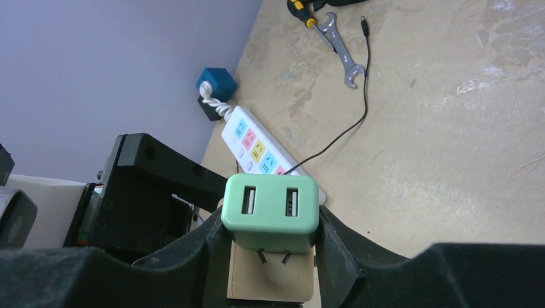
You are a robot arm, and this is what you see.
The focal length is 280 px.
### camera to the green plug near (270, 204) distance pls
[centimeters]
~11.5 centimeters

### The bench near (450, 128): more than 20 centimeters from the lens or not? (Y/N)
Y

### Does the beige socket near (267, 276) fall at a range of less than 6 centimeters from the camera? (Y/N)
N

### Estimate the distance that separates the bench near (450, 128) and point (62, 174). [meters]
~0.718 meters

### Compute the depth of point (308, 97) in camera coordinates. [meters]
~0.470 meters

